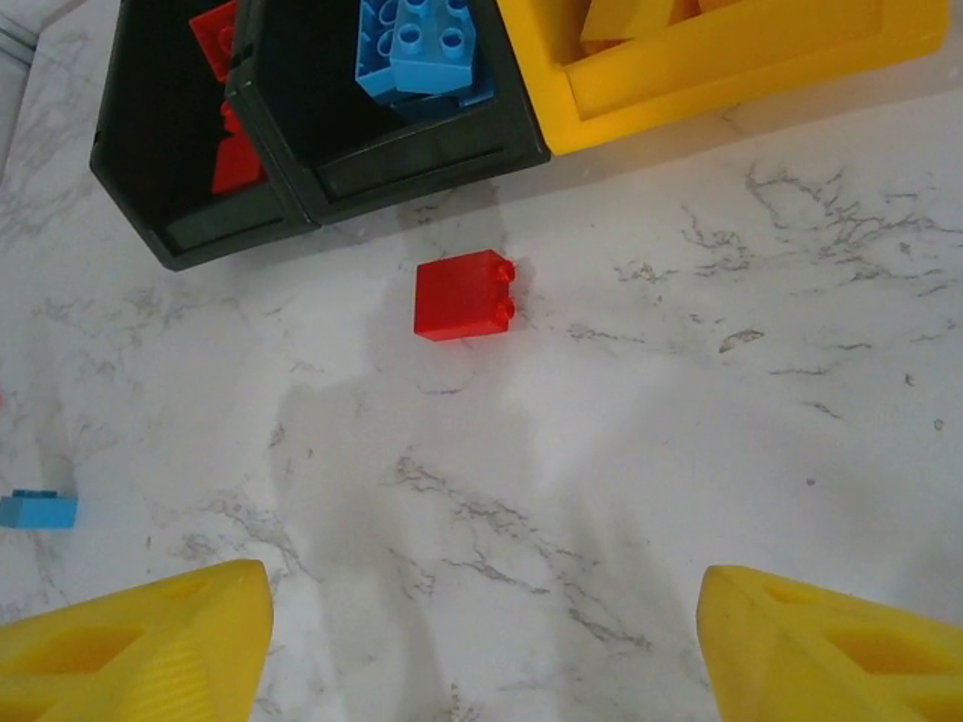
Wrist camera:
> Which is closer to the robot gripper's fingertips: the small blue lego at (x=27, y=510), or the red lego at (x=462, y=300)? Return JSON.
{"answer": "red lego"}
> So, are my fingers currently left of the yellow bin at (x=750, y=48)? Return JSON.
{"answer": true}
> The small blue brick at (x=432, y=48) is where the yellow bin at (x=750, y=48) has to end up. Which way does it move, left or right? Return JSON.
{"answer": "left"}
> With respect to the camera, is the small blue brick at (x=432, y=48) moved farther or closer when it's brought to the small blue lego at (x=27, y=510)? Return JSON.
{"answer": "farther"}
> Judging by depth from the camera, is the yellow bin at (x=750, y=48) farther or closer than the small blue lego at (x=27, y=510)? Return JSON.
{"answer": "closer"}
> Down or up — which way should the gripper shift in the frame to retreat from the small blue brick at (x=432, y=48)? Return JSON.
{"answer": "down"}
